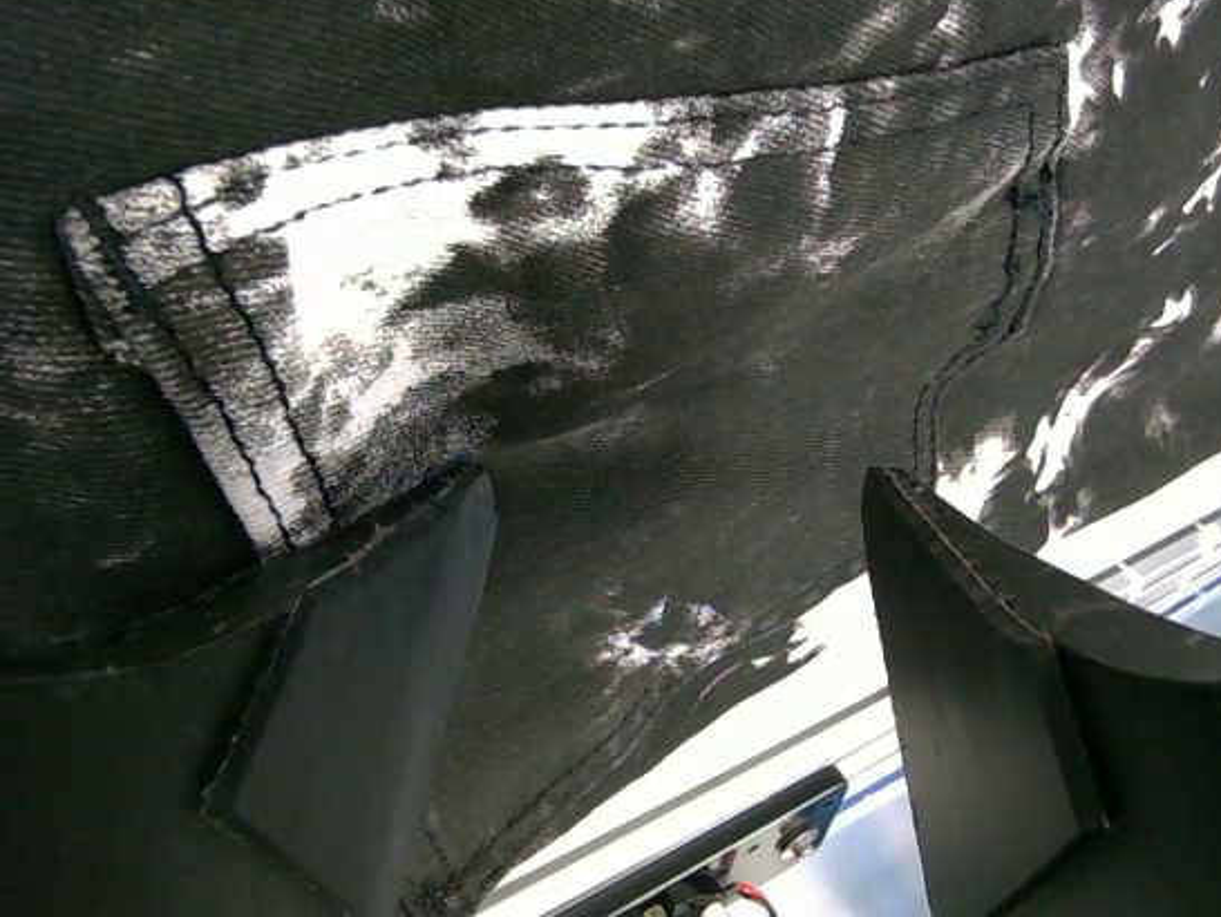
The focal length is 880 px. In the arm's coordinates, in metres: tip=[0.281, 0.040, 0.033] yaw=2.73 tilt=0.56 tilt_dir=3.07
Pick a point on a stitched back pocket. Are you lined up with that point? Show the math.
Stitched back pocket: at (627, 269)
Spot straight below the gripper: (628, 434)
Error right in the image: about 0.000 m
Error up in the image: about 0.038 m
Image right, in the arm's axes = (cos(yaw), sin(yaw)) = (cos(2.73), sin(2.73)) = (-0.916, 0.400)
Image up, in the arm's axes = (-sin(yaw), cos(yaw)) = (-0.400, -0.916)
Move = error right * image right + error up * image up = 0.000 * (-0.916, 0.400) + 0.038 * (-0.400, -0.916) = (-0.015, -0.035) m
Goal = tip + move = (0.281, 0.040) + (-0.015, -0.035) = (0.266, 0.005) m
Distance to move = sqrt((-0.015)^2 + (-0.035)^2) = 0.038 m
Lined up (within 0.02 m)? 0.038 >= 0.02, so no
